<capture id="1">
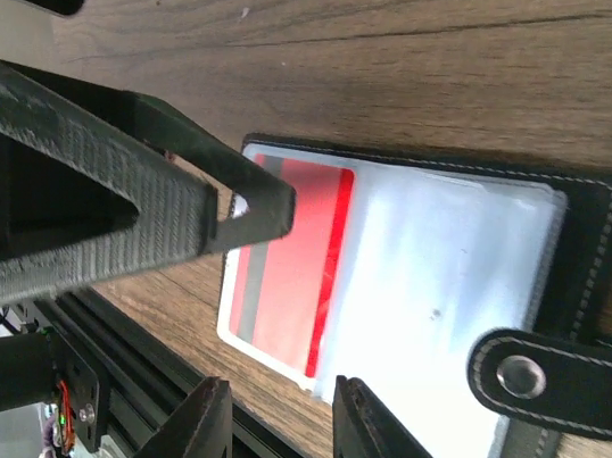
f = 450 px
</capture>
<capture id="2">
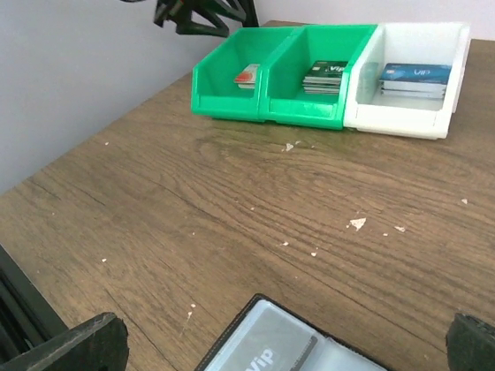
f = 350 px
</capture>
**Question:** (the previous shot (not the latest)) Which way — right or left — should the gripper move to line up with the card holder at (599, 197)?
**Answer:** Right.

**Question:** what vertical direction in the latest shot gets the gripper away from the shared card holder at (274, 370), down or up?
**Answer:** Up.

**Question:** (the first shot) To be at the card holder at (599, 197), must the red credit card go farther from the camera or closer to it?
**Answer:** Closer.

